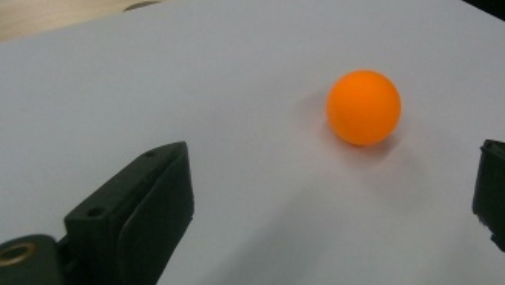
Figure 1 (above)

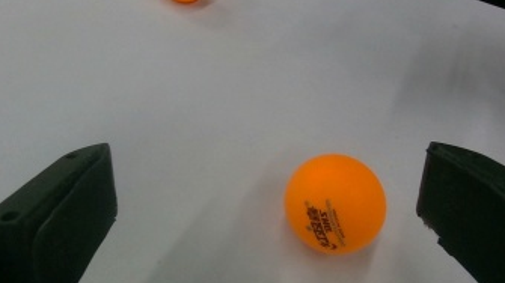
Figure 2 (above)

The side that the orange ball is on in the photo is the right.
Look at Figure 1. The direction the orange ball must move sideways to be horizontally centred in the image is left.
